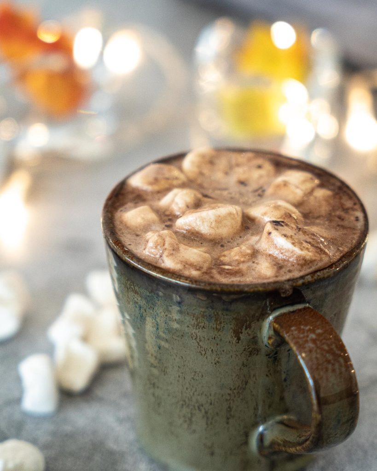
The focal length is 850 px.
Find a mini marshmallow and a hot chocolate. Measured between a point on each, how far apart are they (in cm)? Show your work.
Mini marshmallow: pixel (291, 242), depth: about 26.4 cm
Hot chocolate: pixel (236, 216), depth: about 27.9 cm
Gap in the image plane: about 1.8 cm
Depth gap = 27.9 - 26.4 = 1.5 cm
Total distance = sqrt(gap in the image plane^2 + depth gap^2) = sqrt(1.8^2 + 1.5^2) = 2.3 cm
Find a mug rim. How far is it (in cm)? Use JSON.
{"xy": [227, 286], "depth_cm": 25.4}
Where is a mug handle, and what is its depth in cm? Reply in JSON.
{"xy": [320, 384], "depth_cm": 24.8}
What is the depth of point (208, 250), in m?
0.273
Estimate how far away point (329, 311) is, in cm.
27.3
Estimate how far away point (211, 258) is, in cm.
26.9
